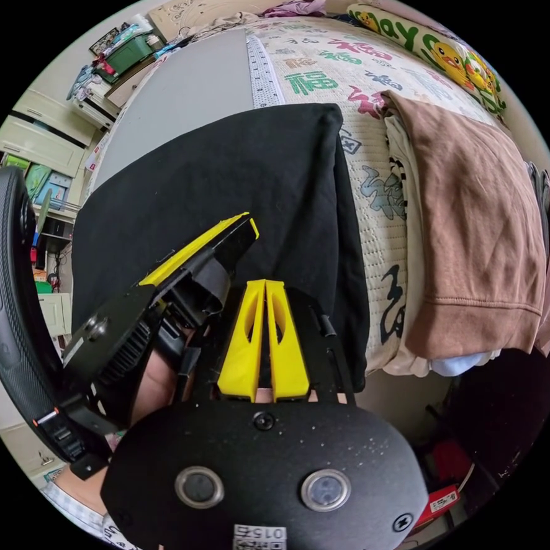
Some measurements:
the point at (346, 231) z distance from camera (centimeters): 18.8
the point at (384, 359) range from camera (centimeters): 18.8
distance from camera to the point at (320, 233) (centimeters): 18.1
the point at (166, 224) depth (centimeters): 20.2
